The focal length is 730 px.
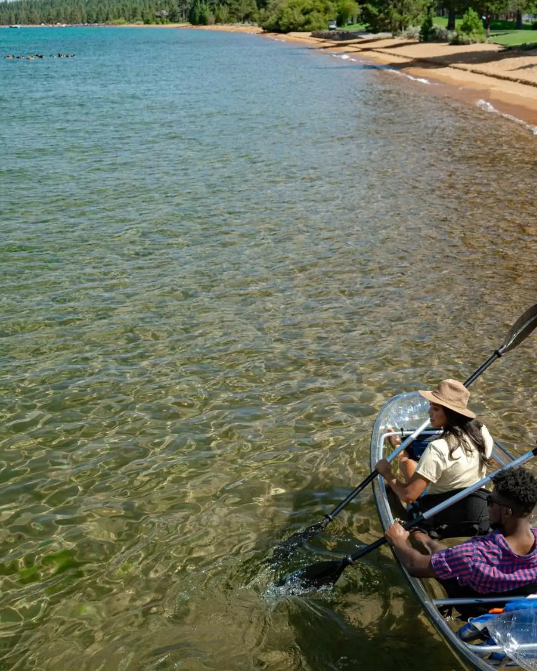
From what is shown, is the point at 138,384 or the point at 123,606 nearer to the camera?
the point at 123,606

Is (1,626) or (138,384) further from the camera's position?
(138,384)

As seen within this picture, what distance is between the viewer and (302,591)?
628 cm

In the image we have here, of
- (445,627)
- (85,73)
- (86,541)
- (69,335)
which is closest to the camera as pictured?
(445,627)

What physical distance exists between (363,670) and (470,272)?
900cm

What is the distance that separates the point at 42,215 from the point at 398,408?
1248 centimetres

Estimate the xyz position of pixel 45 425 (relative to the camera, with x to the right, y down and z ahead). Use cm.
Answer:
(-260, 103, 880)

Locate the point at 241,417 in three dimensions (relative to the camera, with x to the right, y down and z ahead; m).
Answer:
(-0.31, 0.96, 8.83)

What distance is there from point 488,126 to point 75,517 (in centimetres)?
2596

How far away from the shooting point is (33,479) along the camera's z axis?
7.90 metres

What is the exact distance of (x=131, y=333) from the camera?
11.0 meters

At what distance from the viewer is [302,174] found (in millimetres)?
21329

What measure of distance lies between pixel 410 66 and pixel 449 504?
55346mm

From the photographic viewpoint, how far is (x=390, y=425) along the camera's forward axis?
23.7ft

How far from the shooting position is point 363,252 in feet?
47.2

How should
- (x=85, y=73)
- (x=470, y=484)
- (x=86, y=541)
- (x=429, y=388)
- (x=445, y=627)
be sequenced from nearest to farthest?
(x=445, y=627) < (x=470, y=484) < (x=86, y=541) < (x=429, y=388) < (x=85, y=73)

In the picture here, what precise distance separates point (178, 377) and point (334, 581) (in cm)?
420

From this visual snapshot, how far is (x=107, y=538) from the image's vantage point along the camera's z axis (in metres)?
7.05

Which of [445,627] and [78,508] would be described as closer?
[445,627]

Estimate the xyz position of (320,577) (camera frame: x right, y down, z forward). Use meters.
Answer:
(0.44, 1.99, 6.20)

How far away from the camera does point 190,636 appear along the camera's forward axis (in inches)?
234

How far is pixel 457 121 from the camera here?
3005cm

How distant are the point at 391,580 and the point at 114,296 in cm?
743
